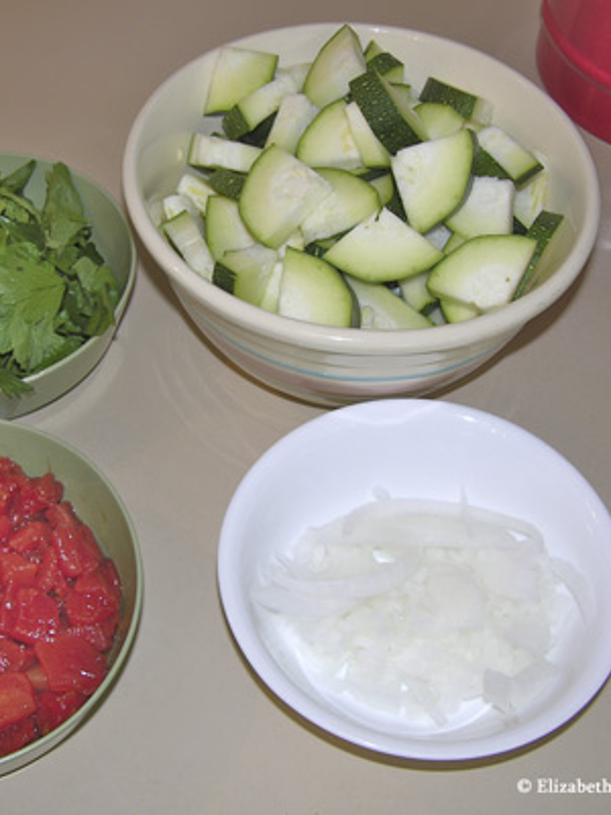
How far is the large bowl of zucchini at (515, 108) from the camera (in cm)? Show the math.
Edges: (123, 201), (600, 201)
Real size ≈ 19.4 cm
Apparent size = 600 - 123 = 477 px
Focal length ≈ 1060 px
Depth = focal length · real size / apparent size = 1060 · 19.4 / 477 = 43.1 cm
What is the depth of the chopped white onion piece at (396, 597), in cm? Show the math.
Edges: (254, 605), (581, 605)
Real size ≈ 11.8 cm
Apparent size = 581 - 254 = 327 px
Depth = focal length · real size / apparent size = 1060 · 11.8 / 327 = 38.3 cm
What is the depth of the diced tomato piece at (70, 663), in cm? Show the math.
Edges: (38, 663), (106, 663)
Real size ≈ 2.5 cm
Apparent size = 106 - 38 = 68 px
Depth = focal length · real size / apparent size = 1060 · 2.5 / 68 = 39.0 cm
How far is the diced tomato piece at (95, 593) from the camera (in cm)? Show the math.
Edges: (100, 568), (100, 624)
Real size ≈ 2.1 cm
Apparent size = 624 - 568 = 56 px
Depth = focal length · real size / apparent size = 1060 · 2.1 / 56 = 39.8 cm
